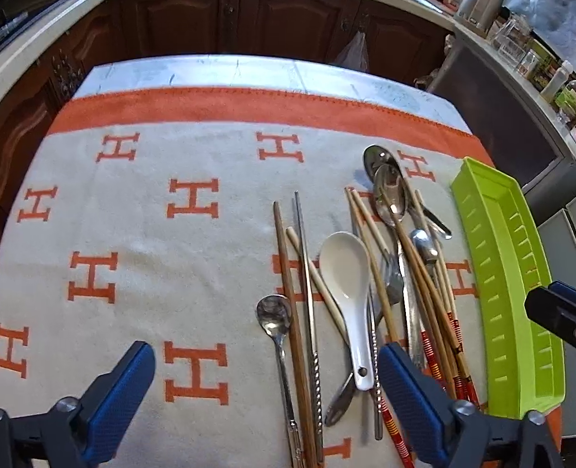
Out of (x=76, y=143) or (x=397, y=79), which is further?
(x=397, y=79)

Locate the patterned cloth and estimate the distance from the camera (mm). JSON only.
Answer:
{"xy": [151, 276], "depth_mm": 211}

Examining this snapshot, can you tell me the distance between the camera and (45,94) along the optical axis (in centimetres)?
34.6

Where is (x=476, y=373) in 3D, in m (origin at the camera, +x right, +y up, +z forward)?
(0.194, -0.131, 0.222)

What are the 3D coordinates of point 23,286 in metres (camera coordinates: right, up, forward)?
(-0.236, -0.040, 0.177)

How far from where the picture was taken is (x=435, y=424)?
0.063 meters

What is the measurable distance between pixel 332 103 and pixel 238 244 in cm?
25.1

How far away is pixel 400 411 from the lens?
0.281 ft

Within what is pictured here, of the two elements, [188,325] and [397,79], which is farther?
[397,79]

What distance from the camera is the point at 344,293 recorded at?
23.4 cm

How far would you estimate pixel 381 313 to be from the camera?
8.67 inches

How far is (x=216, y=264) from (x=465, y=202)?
292 millimetres

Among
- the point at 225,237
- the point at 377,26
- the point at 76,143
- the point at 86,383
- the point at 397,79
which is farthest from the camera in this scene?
the point at 397,79

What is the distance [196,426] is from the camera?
0.537 ft

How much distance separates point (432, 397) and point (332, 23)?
3.363 ft

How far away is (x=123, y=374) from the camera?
0.073 meters

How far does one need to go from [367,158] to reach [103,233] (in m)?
0.264

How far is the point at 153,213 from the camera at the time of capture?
239 mm
